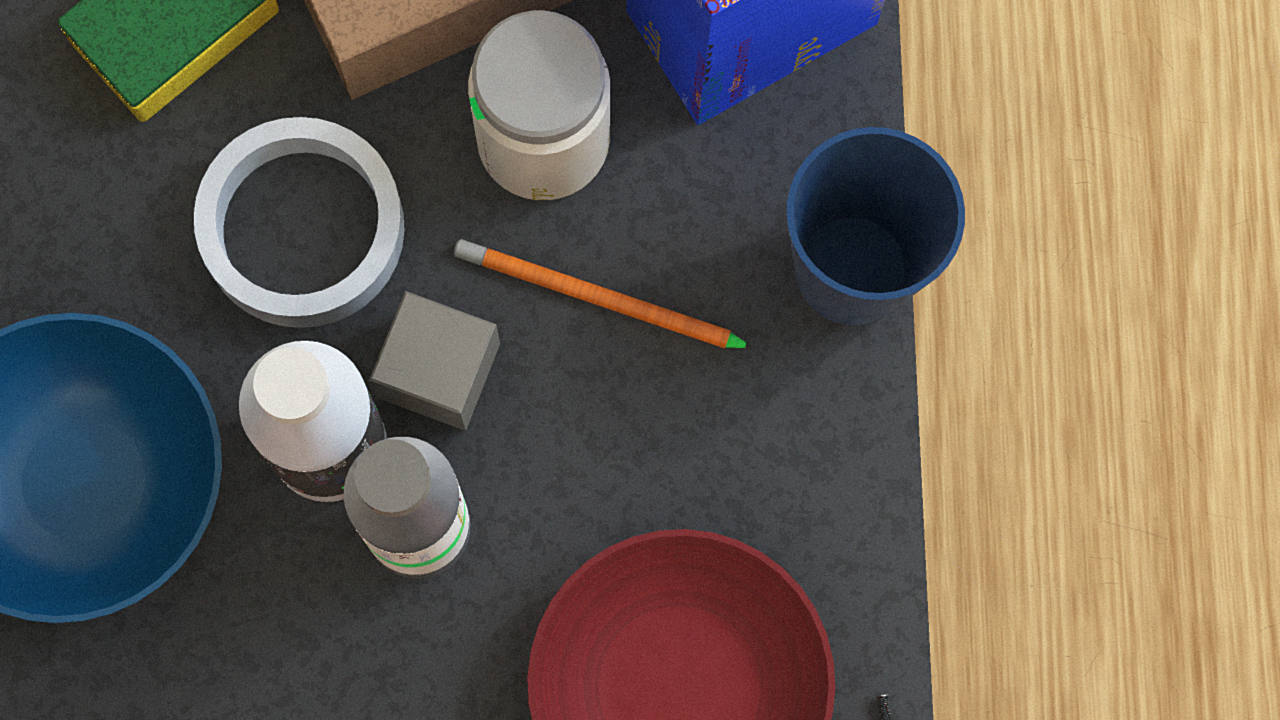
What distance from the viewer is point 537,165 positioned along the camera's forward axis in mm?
1096

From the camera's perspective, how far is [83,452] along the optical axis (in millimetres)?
1126

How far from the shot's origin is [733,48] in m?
1.08

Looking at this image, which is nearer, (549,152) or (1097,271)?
(549,152)

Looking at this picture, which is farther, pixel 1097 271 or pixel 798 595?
pixel 1097 271

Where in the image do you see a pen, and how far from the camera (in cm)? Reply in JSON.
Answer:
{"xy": [597, 295], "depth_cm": 114.1}

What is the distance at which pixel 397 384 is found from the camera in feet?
3.59

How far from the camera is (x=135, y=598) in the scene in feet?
3.52

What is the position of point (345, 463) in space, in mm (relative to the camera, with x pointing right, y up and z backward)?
(-128, -45, -1054)

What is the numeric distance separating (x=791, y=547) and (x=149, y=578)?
0.962ft

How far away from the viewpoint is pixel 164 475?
112.3cm

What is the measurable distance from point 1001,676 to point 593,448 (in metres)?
0.80

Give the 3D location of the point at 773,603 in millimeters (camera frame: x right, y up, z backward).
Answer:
(61, -111, -1102)

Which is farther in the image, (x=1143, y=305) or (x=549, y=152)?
(x=1143, y=305)

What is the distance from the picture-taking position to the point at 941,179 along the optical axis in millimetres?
1068

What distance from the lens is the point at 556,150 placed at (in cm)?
107.9

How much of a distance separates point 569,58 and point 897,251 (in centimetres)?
19.3

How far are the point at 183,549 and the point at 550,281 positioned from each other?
8.30 inches
